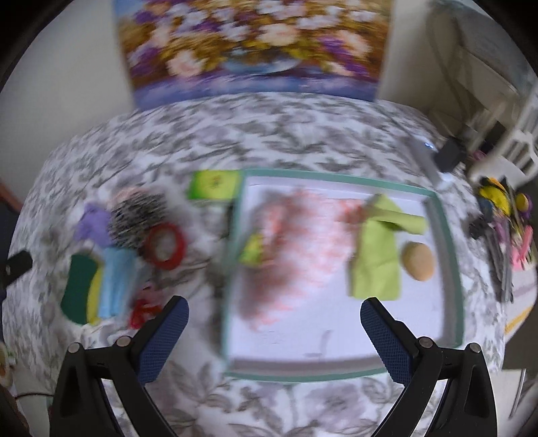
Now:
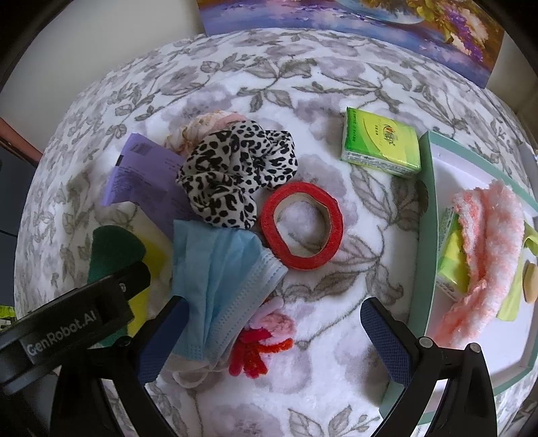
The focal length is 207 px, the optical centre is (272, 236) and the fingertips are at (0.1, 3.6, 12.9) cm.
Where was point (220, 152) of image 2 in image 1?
[126, 210]
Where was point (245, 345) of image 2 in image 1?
[135, 308]
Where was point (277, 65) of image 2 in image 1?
[172, 143]
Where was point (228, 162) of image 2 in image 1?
[130, 216]
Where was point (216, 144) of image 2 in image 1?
[125, 206]
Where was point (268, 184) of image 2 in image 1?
[148, 226]
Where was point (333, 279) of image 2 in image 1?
[183, 273]
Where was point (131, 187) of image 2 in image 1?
[89, 231]
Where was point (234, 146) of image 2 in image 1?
[132, 207]
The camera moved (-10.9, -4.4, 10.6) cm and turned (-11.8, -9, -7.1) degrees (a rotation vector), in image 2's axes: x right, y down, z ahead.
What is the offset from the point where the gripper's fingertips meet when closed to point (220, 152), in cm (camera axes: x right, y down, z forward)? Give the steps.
In image 1: (126, 210)
Lens distortion: too large to triangulate
Depth ≈ 11.3 cm
Right of the camera ≈ -3.1 cm
Down from the camera ≈ -5.0 cm
Offset = (right, down, depth) - fingertips = (-3.1, -5.0, 11.3) - (0.1, 3.6, 12.9) = (-3.2, -8.6, -1.6) cm
Would closing now pinch that exact spot? no
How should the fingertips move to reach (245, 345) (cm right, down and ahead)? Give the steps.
In image 1: (135, 308)
Lens distortion: large, but it has little effect on this depth
Without the rotation = (135, 308) rotated by (11.8, 9, 7.1) degrees = (178, 246)
Shift in y = 246 - 345 = -99 px
Pixels from centre = 246 - 236 = 10 px
Depth = (focal length · move down - pixels from centre · move ahead) / shift = (207 · (-4.4) - 10 · 10.6) / (-99) = (-910.8 - 106) / (-99) = -1016.8 / (-99) = 10.3 cm
Right of the camera ≈ -1.5 cm
Down from the camera ≈ 6.1 cm
Offset = (right, down, depth) - fingertips = (-1.5, 6.1, 10.3) - (0.1, 3.6, 12.9) = (-1.6, 2.5, -2.6) cm
Would closing now pinch that exact spot? maybe
